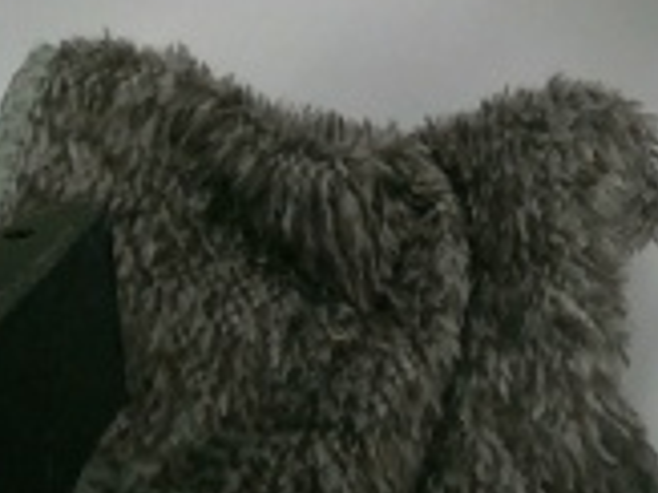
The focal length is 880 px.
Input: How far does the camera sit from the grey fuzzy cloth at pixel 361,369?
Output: Roughly 121 mm
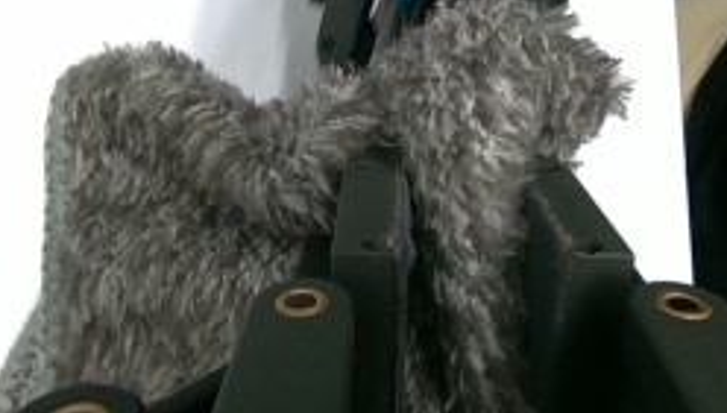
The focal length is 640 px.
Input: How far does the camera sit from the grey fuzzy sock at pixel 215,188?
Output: Roughly 92 mm
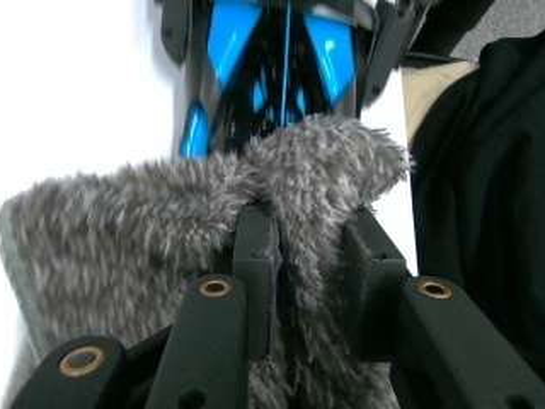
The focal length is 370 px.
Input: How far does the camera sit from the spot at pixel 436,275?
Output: Roughly 238 mm
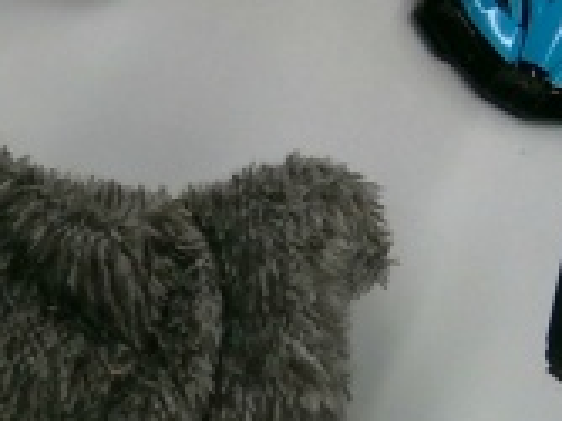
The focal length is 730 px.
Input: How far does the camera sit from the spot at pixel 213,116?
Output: Roughly 190 mm
